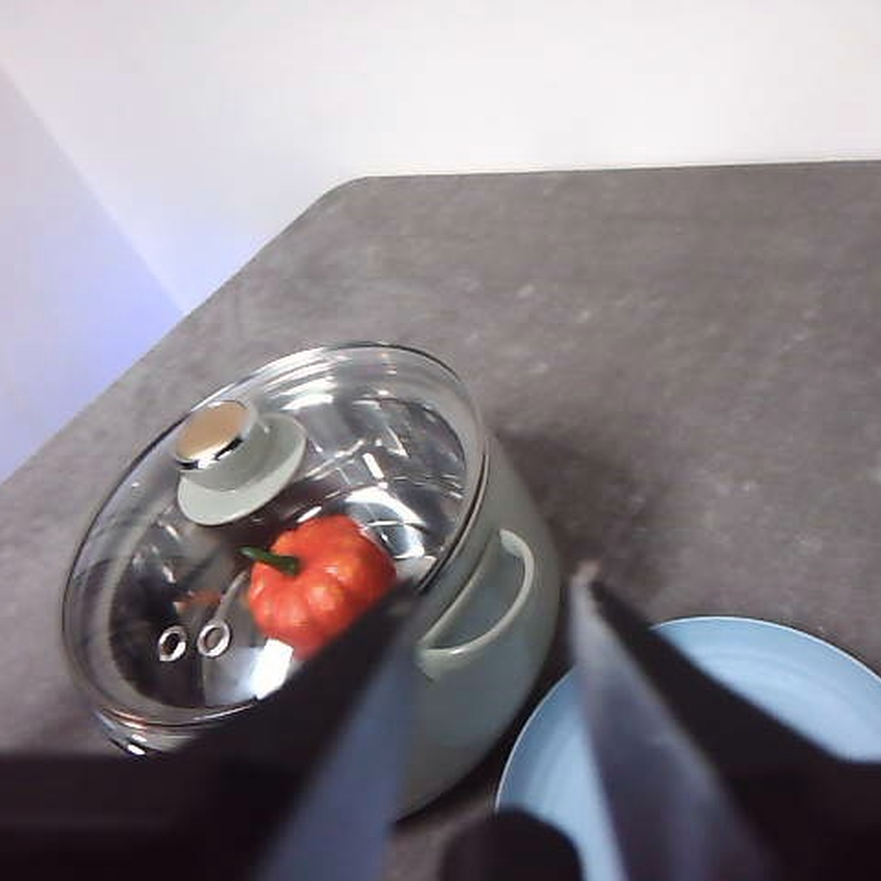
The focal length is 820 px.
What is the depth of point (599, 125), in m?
0.826
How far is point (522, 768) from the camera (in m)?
0.411
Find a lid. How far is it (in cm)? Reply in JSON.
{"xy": [364, 432], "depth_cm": 51.6}
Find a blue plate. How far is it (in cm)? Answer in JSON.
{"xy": [788, 670], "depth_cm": 40.5}
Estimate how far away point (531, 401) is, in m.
0.635
